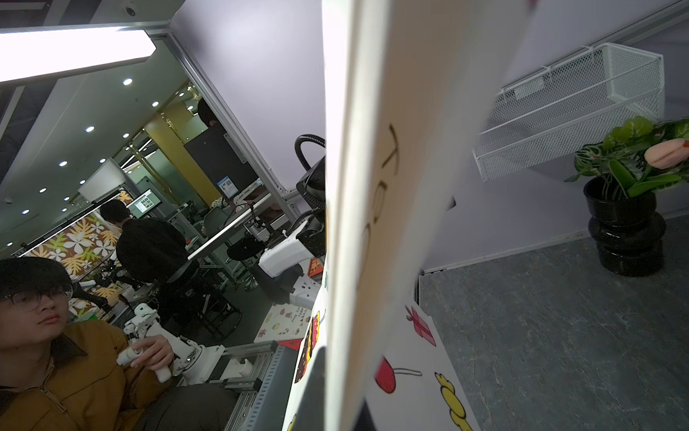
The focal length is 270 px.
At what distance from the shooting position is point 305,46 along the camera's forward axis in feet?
2.11

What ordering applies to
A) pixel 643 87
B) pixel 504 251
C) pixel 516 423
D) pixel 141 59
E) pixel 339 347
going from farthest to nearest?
pixel 504 251, pixel 141 59, pixel 516 423, pixel 643 87, pixel 339 347

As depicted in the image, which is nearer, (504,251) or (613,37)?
(613,37)

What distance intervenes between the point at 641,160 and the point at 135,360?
1.30 m

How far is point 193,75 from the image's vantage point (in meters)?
0.72

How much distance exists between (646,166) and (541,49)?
10.66 inches

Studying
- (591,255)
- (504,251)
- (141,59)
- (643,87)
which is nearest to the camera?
(643,87)

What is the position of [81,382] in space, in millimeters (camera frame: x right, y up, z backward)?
(-792, -468, -779)

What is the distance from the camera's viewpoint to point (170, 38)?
67.3 centimetres

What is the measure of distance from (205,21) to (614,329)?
1072 millimetres

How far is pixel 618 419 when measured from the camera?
1.433 ft

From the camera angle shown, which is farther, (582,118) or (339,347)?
(582,118)

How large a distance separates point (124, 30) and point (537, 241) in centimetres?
108.1

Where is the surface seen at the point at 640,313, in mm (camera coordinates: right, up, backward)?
(531, -164, -519)

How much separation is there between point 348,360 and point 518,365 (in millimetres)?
636

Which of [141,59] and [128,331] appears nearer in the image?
[141,59]

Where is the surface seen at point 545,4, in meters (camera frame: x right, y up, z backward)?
(0.370, 0.365, -0.514)

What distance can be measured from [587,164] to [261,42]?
2.394 feet

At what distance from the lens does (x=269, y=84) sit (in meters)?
0.71

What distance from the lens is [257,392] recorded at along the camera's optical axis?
2.767ft

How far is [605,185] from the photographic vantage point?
1.755 ft

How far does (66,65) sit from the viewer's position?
44.3 cm

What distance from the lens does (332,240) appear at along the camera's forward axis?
7.5cm
